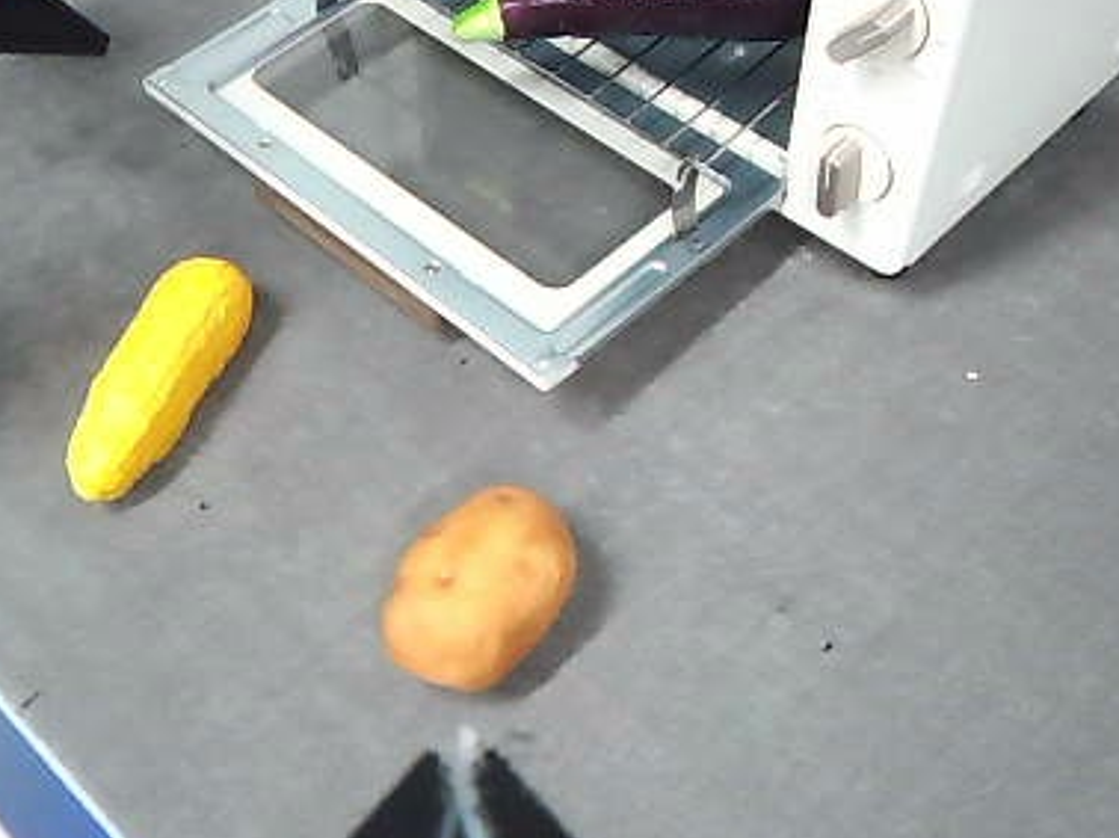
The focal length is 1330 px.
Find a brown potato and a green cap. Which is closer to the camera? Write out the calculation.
Brown potato: pixel (484, 581), depth ≈ 50.4 cm
Green cap: pixel (478, 25), depth ≈ 61.5 cm
Comparison: 50.4 < 61.5
Closer to the camera: brown potato
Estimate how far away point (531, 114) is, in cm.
68.3
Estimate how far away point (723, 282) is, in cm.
63.9
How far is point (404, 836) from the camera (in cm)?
10.7
